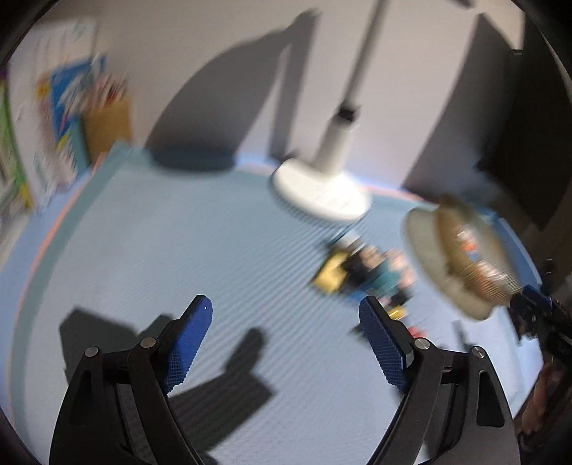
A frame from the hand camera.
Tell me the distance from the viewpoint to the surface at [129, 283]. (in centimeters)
The camera sees the surface at [129, 283] at a depth of 17.2 cm.
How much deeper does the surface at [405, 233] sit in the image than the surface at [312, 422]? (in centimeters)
Measured from the camera, the surface at [405, 233] sits behind the surface at [312, 422] by 19.7 cm.
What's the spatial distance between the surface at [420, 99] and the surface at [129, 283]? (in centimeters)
Measured in 3D, the distance from the surface at [420, 99] to the surface at [129, 283] is 54.2 cm.
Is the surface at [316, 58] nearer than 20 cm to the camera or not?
no
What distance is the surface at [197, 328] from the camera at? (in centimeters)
The estimated depth of the surface at [197, 328] from the camera is 9.0 cm.
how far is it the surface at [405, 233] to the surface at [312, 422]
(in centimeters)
Going straight from the surface at [405, 233] to the surface at [312, 422] covers 31.0 cm.
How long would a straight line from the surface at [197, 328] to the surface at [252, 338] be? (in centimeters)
Between the surface at [197, 328] and the surface at [252, 338], the distance is 9.5 cm.
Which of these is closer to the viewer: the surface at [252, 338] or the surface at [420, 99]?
Looking at the surface at [252, 338] and the surface at [420, 99], what sits nearer the lens is the surface at [252, 338].
